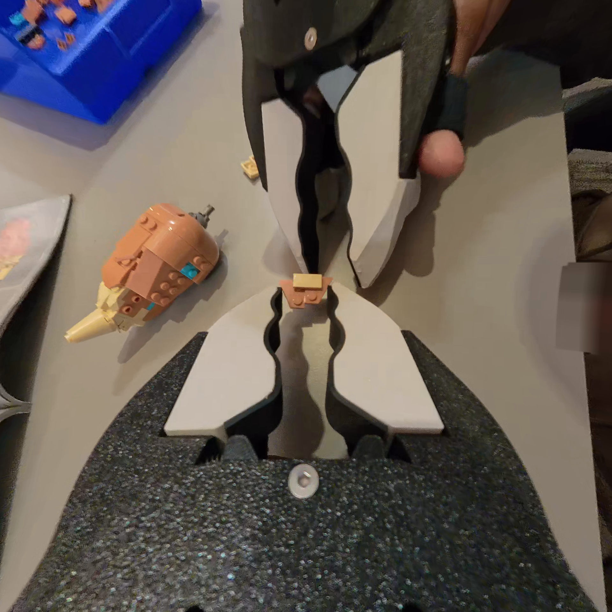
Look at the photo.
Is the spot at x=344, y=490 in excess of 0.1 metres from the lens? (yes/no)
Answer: no
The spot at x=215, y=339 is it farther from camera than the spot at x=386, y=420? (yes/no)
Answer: yes
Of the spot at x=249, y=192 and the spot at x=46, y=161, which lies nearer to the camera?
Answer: That would be the spot at x=249, y=192.
